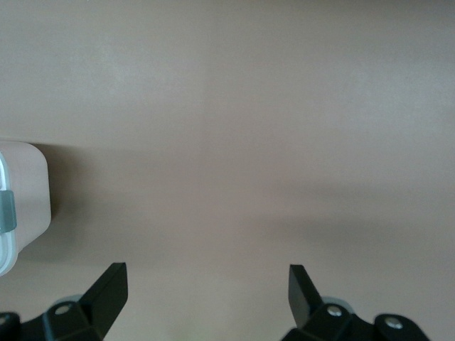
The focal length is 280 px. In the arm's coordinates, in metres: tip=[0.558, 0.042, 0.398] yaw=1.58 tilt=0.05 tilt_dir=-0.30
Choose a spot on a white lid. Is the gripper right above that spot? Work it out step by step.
White lid: pixel (8, 246)
Going straight down, the gripper lands at: (225, 168)
Offset right in the image ≈ -0.345 m
Offset up in the image ≈ -0.101 m
Image right, in the arm's axes = (cos(yaw), sin(yaw)) = (cos(1.58), sin(1.58)) = (-0.009, 1.000)
Image up, in the arm's axes = (-sin(yaw), cos(yaw)) = (-1.000, -0.009)
Move = offset right × image right + offset up × image up = -0.345 × (-0.009, 1.000) + (-0.101) × (-1.000, -0.009) = (0.104, -0.344) m
Target = tip + move = (0.558, 0.042) + (0.104, -0.344) = (0.662, -0.302) m
Distance to move = √(0.104² + (-0.344)²) = 0.359 m
Lined up (within 0.02 m)? 0.359 ≥ 0.02, so no
